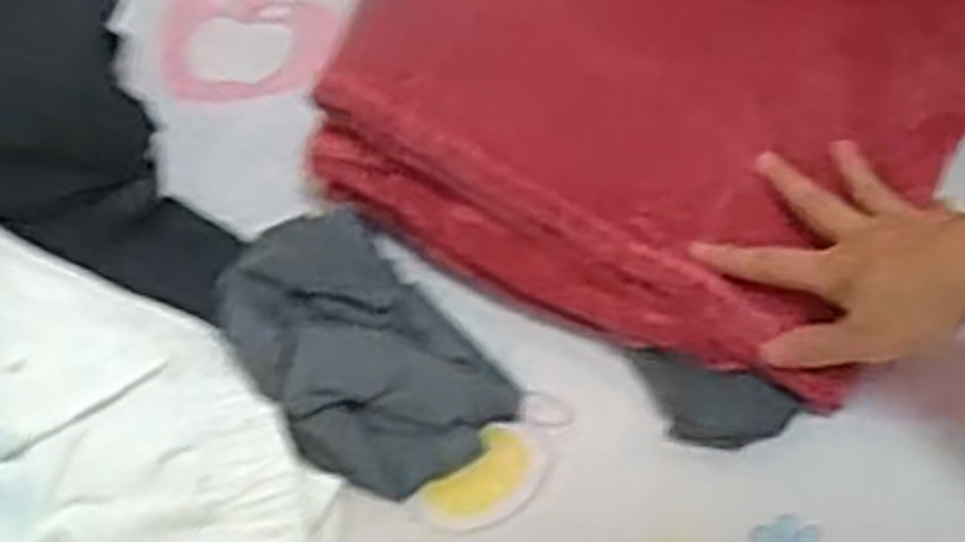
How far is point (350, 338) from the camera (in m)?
0.639
